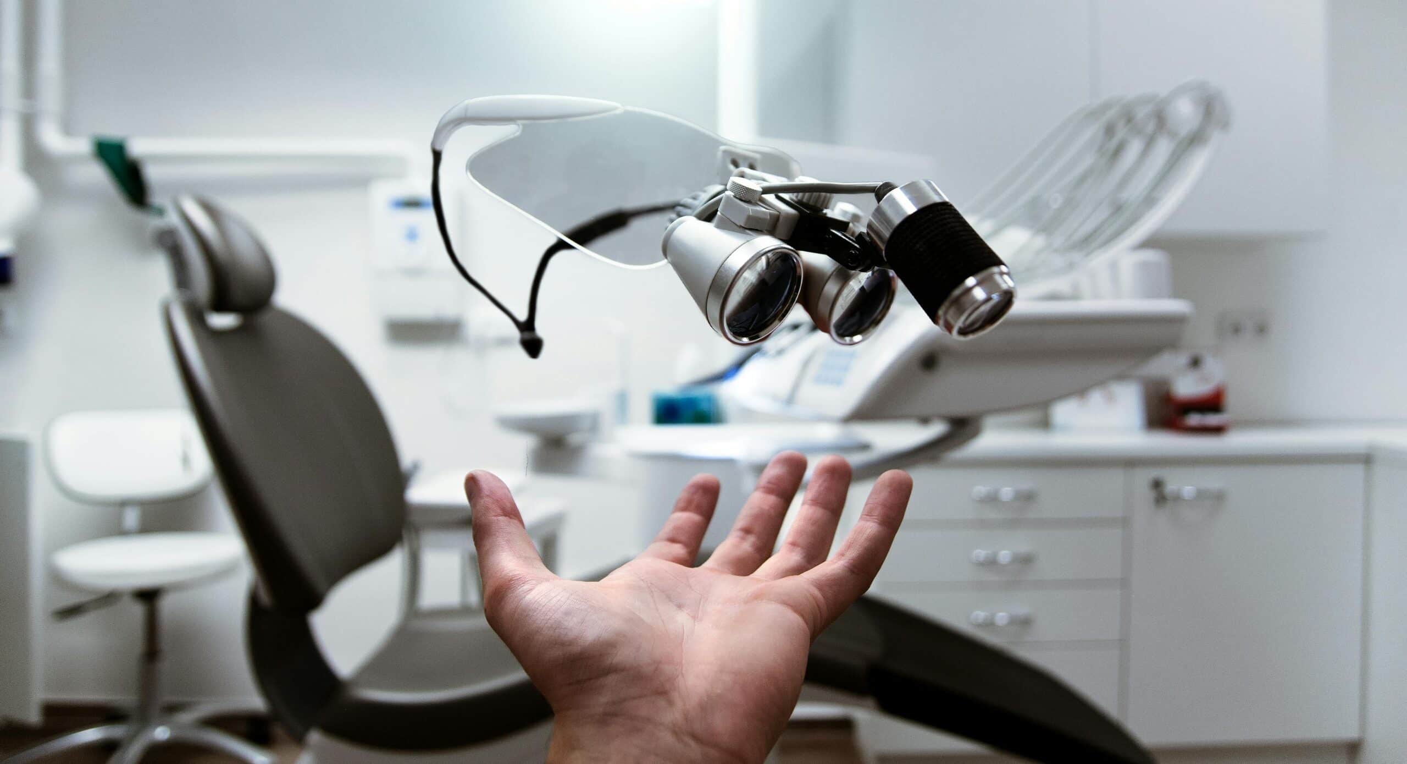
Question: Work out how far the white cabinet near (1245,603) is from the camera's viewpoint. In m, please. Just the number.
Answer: 2.26

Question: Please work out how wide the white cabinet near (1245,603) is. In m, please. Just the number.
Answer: 0.59

